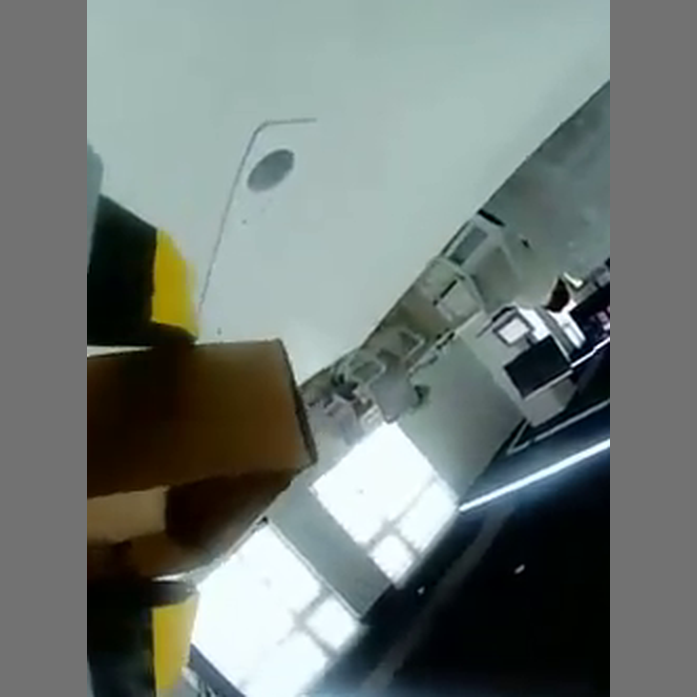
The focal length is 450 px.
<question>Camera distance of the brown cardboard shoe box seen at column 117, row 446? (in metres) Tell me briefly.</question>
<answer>Somewhere near 0.09m.</answer>
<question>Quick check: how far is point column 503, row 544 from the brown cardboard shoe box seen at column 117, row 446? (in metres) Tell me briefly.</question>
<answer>Around 4.18m.</answer>
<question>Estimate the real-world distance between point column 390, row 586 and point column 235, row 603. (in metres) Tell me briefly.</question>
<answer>Best guess: 1.79m.</answer>
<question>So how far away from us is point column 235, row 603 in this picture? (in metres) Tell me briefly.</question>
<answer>Depth: 3.61m.</answer>
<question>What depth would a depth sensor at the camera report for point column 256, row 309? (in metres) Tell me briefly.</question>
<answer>Looks like 0.53m.</answer>
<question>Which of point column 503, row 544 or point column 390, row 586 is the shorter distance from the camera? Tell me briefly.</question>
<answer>Looks like point column 503, row 544.</answer>
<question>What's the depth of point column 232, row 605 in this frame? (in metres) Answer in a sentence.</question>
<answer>I'd estimate 3.59m.</answer>
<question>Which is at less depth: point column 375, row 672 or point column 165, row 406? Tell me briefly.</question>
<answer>point column 165, row 406</answer>
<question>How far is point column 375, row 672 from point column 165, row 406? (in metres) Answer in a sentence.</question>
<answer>That's roughly 4.15m.</answer>
